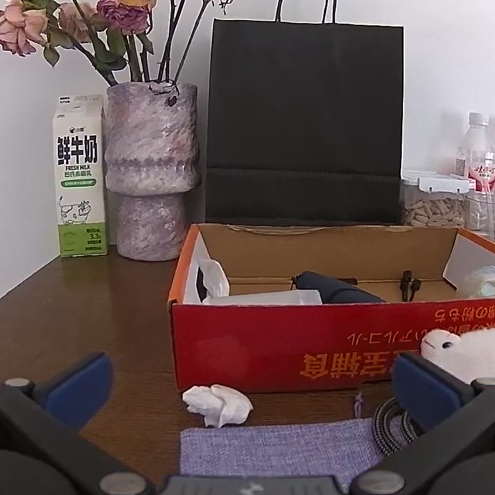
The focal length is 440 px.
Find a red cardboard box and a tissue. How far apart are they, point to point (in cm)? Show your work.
Red cardboard box: pixel (252, 348), depth: about 28.6 cm
Tissue: pixel (222, 407), depth: about 25.4 cm
Difference in the image plane: about 3.5 cm
Depth difference = 28.6 - 25.4 = 3.2 cm
Total distance = sqrt(difference in the image plane^2 + depth difference^2) = sqrt(3.5^2 + 3.2^2) = 4.7 cm
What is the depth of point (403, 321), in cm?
28.7
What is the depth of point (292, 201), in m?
0.570
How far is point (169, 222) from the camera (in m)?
0.593
